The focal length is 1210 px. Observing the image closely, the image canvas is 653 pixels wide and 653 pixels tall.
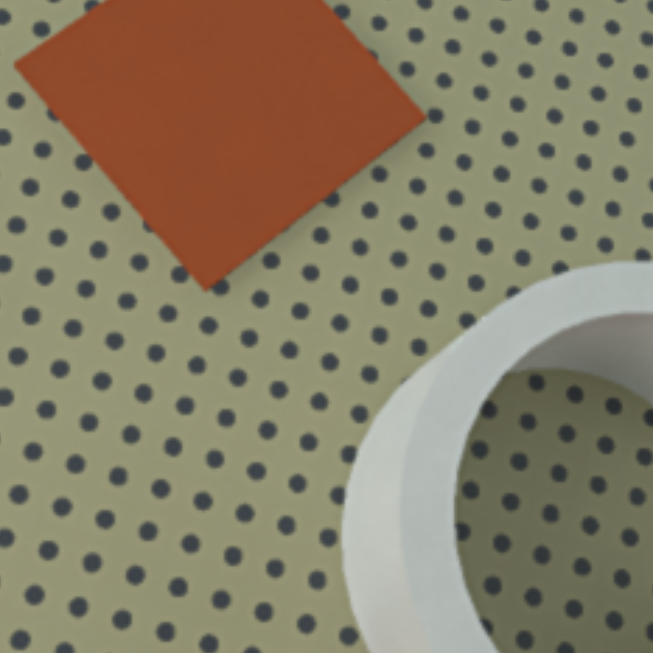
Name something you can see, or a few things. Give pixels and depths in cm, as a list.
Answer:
- tile [220,96]: 26.6 cm

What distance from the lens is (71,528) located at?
240 mm

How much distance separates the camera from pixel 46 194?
0.838 ft

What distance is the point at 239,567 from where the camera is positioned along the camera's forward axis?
24.4cm

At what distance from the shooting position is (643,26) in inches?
11.56

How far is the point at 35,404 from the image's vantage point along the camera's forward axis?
0.802ft

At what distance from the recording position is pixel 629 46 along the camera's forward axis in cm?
29.1
